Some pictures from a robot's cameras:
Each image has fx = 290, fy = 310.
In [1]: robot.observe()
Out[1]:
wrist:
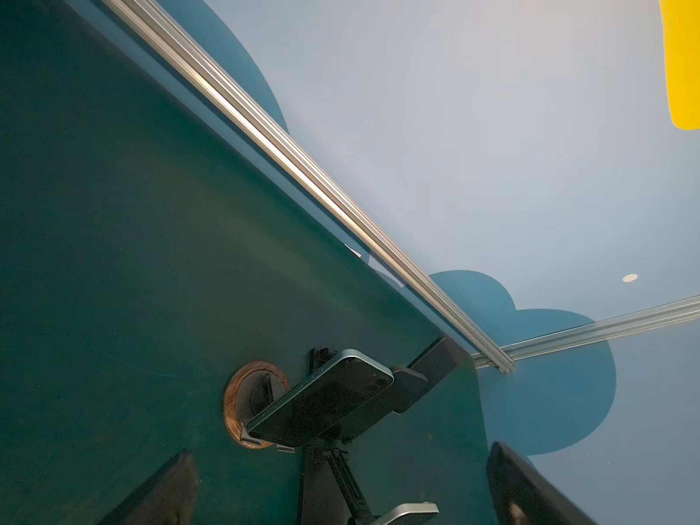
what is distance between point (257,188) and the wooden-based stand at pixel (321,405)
approx. 34.3 cm
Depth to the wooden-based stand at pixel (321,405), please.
approx. 26.7 cm
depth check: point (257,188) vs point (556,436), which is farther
point (556,436)
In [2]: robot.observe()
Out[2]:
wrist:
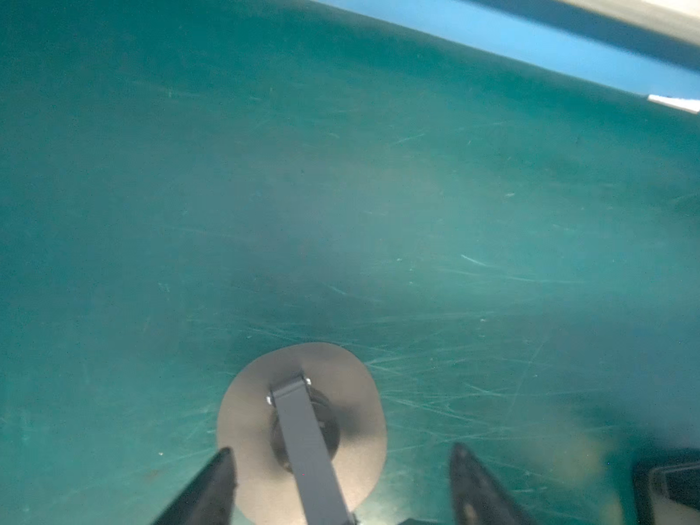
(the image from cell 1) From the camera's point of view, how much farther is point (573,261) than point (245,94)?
approx. 21.4 cm
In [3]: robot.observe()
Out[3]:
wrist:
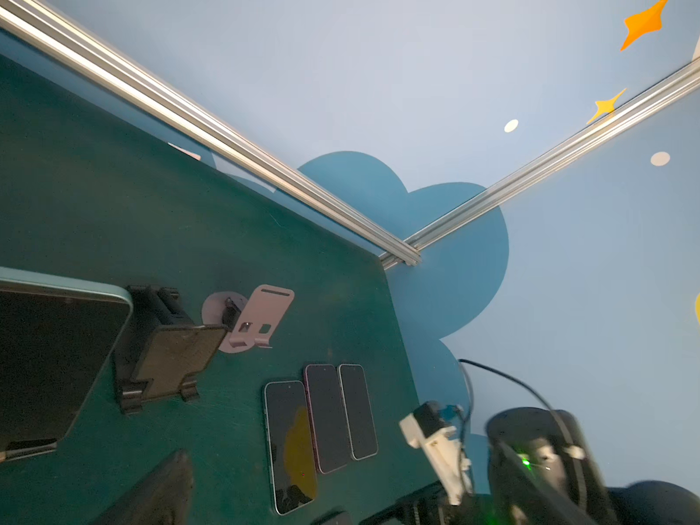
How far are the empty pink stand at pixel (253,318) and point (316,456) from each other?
approx. 21.1 cm
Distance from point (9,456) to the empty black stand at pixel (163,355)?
approx. 9.9 cm
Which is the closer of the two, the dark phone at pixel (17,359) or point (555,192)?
the dark phone at pixel (17,359)
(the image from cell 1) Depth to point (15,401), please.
approx. 20.1 cm
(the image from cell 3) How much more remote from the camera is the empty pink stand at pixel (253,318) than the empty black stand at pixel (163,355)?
approx. 10.2 cm
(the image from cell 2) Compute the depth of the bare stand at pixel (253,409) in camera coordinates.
approx. 13.9 cm
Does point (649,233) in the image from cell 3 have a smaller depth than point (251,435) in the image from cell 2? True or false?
false
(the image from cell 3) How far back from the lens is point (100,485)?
approx. 22.2 cm
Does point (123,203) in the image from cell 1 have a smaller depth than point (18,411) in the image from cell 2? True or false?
false
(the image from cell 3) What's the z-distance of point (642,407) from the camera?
approx. 50.7 cm
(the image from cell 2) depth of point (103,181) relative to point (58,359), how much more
approx. 2.1 cm
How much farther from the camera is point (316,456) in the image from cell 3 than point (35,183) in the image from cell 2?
25.0 cm
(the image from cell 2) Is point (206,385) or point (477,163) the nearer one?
point (206,385)
